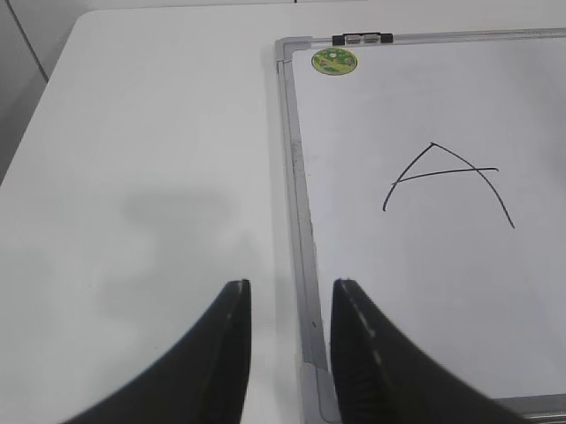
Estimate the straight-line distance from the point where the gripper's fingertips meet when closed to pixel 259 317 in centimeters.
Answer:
21.2

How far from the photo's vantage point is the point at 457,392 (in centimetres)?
6.9

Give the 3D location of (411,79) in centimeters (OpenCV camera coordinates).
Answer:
(14.7, -13.5, 50.1)

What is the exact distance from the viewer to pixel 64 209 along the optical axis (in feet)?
1.27

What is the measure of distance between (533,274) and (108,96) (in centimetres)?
45.0

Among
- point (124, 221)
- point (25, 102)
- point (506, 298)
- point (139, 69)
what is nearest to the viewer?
point (506, 298)

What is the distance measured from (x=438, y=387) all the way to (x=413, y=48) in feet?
1.75

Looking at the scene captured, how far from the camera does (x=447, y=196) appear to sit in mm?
394

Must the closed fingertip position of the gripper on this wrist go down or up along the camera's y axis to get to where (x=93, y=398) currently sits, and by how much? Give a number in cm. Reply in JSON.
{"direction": "down", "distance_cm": 9.7}

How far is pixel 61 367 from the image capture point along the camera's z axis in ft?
0.99

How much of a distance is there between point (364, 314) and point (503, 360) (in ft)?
0.86

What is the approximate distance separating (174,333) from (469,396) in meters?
0.28

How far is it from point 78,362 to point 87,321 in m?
0.03

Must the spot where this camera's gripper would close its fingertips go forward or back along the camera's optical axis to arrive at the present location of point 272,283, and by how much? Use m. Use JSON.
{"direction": "forward", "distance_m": 0.221}

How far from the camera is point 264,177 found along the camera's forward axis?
1.343 feet

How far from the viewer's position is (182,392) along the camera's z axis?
0.07 meters

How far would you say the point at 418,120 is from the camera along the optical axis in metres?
0.46

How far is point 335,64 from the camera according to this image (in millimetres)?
522

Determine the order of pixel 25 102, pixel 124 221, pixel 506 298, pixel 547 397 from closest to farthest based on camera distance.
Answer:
pixel 547 397 < pixel 506 298 < pixel 124 221 < pixel 25 102

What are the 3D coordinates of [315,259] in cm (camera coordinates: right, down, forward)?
(2.6, 5.0, 35.4)

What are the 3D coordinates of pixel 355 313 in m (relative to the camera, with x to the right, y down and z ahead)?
(0.016, 0.025, 0.096)

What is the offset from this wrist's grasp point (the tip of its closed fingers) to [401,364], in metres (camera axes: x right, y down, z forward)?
(0.018, -0.006, -0.042)

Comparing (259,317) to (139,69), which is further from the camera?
(139,69)

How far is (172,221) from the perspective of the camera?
379 mm

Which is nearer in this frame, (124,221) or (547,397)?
(547,397)

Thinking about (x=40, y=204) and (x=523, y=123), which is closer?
(x=40, y=204)

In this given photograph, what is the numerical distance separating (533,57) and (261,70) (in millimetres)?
326
